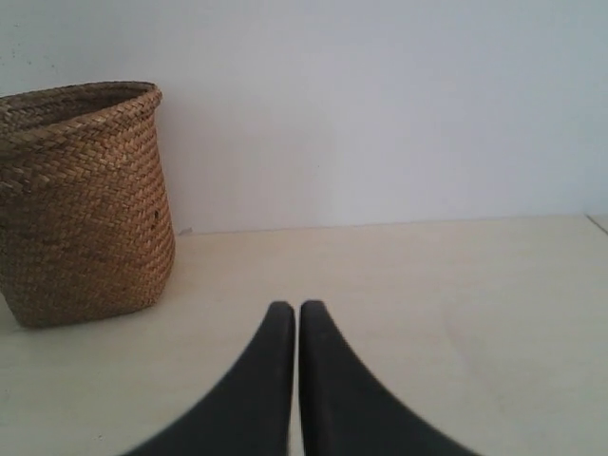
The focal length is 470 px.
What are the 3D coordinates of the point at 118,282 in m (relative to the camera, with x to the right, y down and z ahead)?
(-0.204, 0.084, 0.521)

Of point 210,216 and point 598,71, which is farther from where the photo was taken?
point 210,216

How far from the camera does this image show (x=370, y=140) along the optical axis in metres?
0.636

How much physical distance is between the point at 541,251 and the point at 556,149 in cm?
14.3

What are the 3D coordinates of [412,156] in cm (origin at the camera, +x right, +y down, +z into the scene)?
(15.1, -6.9, 64.4)

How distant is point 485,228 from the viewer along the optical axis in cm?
65.5

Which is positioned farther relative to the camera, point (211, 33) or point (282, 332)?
point (211, 33)

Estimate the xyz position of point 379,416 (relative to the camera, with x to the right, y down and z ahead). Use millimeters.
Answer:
(11, 31, 69)

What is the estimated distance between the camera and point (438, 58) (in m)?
0.583

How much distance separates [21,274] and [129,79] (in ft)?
0.903

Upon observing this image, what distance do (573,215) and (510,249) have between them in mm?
143

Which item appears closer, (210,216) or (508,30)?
(508,30)

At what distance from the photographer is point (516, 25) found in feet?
1.842

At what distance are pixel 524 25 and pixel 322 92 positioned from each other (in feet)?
0.826

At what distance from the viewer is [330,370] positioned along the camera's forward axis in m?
0.083

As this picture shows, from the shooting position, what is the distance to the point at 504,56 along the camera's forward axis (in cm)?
57.8

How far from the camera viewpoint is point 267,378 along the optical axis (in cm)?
8.0

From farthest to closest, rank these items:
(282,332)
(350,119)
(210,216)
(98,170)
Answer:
1. (210,216)
2. (350,119)
3. (98,170)
4. (282,332)

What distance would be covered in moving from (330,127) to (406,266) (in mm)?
208

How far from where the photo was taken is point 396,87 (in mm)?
603

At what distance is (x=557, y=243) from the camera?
23.75 inches

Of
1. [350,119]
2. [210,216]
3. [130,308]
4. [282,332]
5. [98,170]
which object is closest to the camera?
[282,332]

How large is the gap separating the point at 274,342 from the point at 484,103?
23.16 inches
